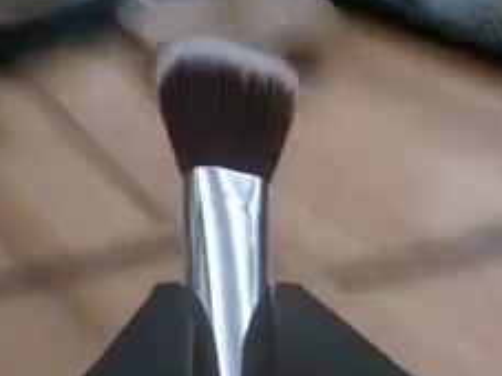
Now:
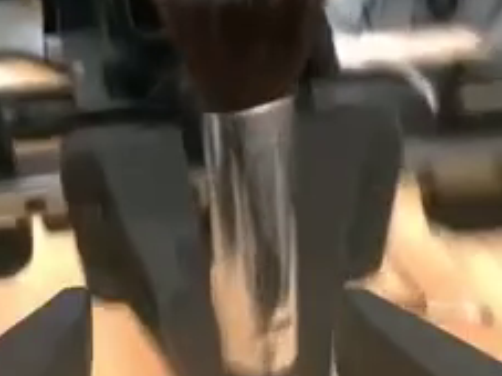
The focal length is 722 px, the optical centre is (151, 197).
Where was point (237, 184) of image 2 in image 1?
moved
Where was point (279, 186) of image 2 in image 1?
moved
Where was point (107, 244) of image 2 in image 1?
moved
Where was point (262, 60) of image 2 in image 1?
moved
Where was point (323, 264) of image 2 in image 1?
moved
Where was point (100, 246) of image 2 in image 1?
moved
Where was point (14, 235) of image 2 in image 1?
moved
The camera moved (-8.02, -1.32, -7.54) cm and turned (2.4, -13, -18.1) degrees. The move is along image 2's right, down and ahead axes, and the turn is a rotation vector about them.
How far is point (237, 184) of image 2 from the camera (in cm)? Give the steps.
Match in image 1: it moved, so can't triangulate
Depth by eye ≈ 10.9 cm
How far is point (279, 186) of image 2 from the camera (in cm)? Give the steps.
Match in image 1: it moved, so can't triangulate
Depth by eye ≈ 11.1 cm
